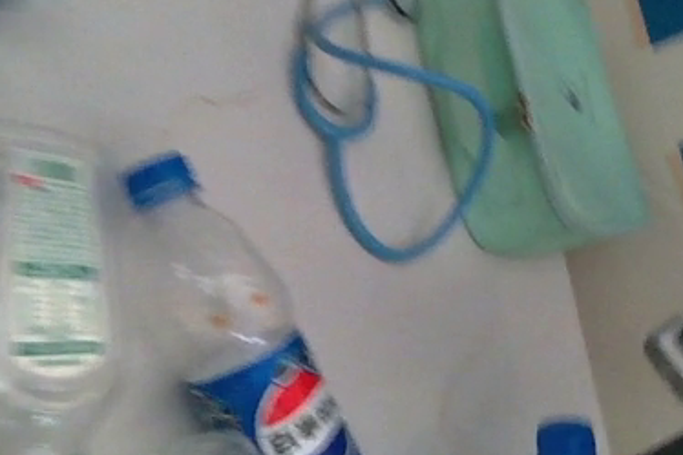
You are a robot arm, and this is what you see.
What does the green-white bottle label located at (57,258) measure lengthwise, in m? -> Measured along its longest side, the green-white bottle label located at (57,258) is about 0.077 m.
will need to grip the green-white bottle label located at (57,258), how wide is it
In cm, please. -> The real-world width of the green-white bottle label located at (57,258) is close to 3.0 cm.
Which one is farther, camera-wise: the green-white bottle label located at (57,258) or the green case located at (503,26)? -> For the green-white bottle label located at (57,258) versus the green case located at (503,26), the deeper object is the green case.
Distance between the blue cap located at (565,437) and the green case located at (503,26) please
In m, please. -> The Euclidean distance from the blue cap located at (565,437) to the green case located at (503,26) measures 0.330 m.
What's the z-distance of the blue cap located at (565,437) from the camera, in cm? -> Relative to the camera, the blue cap located at (565,437) sits at a depth of 36.9 cm.
